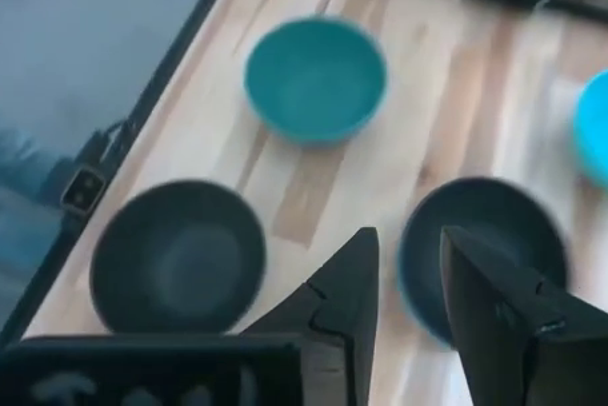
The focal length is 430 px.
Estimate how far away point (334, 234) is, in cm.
46.0
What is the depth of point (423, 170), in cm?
49.3
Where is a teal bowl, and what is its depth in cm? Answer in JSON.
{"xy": [316, 66], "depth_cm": 50.7}
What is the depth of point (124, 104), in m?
0.50
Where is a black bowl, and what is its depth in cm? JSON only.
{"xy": [176, 270], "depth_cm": 41.9}
